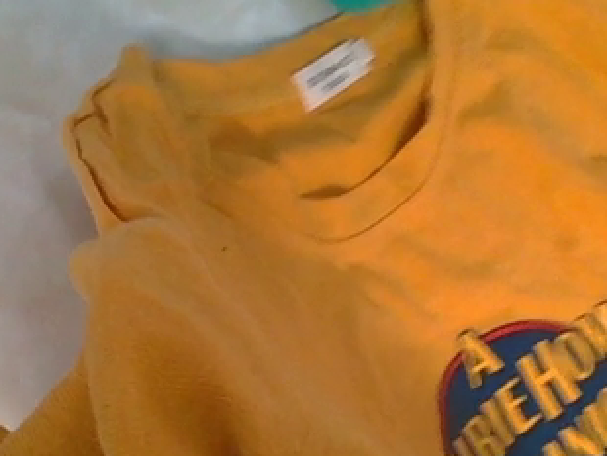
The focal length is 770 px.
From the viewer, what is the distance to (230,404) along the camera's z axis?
82mm

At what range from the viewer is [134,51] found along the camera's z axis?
0.295 meters

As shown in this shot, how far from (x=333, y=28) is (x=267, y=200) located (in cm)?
9.1

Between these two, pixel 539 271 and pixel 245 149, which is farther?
pixel 539 271

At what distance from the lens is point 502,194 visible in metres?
0.361

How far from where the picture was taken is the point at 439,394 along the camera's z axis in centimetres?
32.3

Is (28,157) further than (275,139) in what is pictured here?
No

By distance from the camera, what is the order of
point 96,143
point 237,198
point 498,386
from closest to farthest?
point 96,143, point 237,198, point 498,386

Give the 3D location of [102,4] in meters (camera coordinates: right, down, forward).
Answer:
(-0.080, -0.088, 0.304)

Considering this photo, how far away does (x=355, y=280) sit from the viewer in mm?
318

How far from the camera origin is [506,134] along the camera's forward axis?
1.206 feet

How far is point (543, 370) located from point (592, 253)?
67 millimetres

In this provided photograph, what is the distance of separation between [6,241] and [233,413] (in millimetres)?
207

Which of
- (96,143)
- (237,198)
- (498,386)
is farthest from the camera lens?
(498,386)

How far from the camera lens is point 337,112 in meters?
0.332

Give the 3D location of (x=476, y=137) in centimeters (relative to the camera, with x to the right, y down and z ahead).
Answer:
(8.0, -4.2, 36.2)

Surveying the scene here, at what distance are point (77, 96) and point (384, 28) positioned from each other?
0.144 m

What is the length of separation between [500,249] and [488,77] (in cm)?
8.4

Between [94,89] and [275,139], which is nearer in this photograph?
[94,89]

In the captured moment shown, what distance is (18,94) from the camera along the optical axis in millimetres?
280

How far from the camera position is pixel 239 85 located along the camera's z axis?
1.031 feet

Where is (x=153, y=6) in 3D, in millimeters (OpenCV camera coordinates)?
(-61, -90, 313)

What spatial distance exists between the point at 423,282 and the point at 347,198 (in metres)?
0.051
